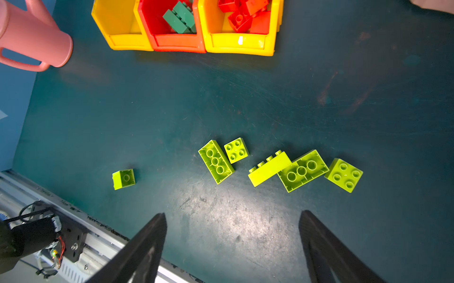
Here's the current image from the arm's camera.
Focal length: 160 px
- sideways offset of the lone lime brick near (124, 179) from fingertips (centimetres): left: 21.3
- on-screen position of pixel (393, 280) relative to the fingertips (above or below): below
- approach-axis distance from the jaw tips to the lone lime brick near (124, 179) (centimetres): 19.0
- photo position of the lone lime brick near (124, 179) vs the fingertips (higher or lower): higher
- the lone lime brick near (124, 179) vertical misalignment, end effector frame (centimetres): down: 12.8
